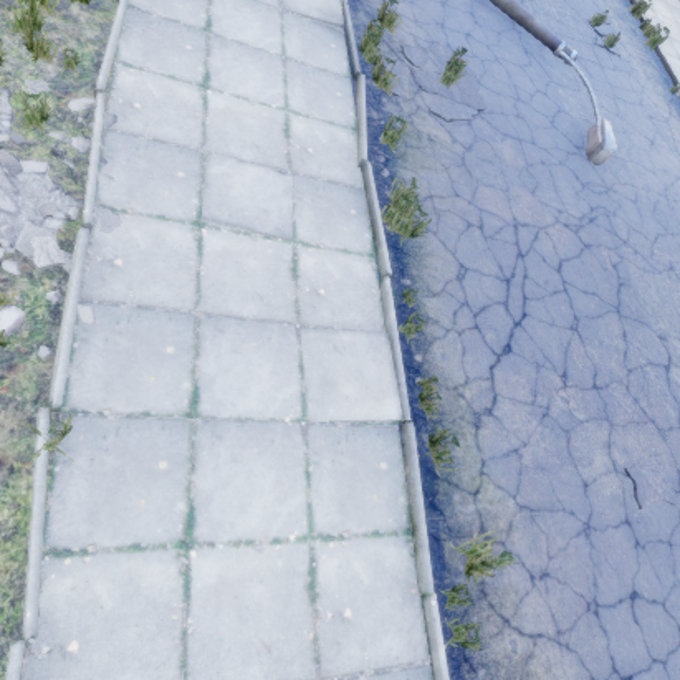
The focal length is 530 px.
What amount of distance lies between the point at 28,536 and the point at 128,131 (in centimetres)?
392

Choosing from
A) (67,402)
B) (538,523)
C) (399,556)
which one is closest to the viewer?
(67,402)

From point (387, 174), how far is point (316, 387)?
326 cm

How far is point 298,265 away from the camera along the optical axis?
562cm

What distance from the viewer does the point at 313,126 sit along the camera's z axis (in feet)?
21.7

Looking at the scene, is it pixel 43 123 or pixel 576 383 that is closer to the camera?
pixel 43 123

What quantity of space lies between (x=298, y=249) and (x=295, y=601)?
338 cm

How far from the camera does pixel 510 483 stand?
5.59m

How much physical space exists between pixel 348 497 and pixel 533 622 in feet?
7.02

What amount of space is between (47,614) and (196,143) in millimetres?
4540

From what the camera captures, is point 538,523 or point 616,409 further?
point 616,409

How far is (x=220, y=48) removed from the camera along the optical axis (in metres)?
6.52

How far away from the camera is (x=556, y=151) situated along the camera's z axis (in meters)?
8.87

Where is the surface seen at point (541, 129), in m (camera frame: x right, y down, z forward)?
(3.47, -3.62, 8.97)

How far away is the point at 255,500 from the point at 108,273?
7.79 ft

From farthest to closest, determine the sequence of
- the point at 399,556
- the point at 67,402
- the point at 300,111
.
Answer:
the point at 300,111
the point at 399,556
the point at 67,402

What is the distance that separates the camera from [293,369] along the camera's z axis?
508 cm

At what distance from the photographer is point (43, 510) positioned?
145 inches

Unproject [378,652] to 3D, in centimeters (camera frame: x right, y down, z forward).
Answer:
(31, 250, 435)

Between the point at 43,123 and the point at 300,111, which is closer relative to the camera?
the point at 43,123

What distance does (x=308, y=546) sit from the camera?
4.46m

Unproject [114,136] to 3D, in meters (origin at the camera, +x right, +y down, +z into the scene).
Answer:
(-2.30, -2.08, 5.34)

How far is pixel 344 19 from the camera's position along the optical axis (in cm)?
778
